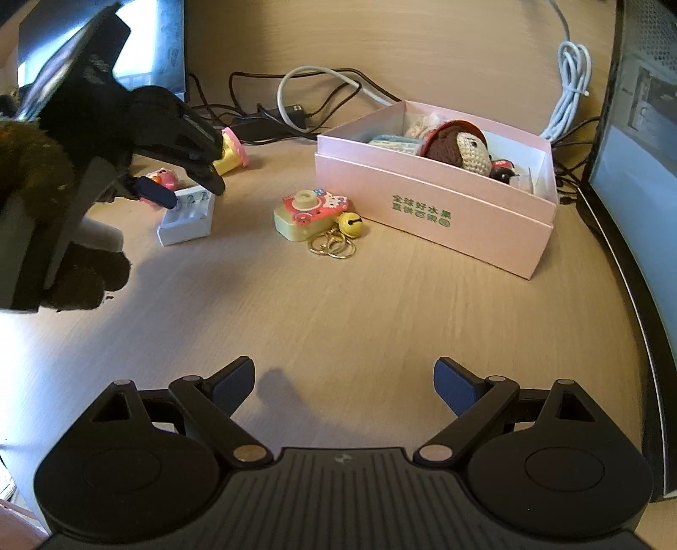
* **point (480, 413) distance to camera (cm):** 6.8
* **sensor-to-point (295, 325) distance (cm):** 18.4
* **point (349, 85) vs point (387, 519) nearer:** point (387, 519)
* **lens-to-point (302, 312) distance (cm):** 19.1
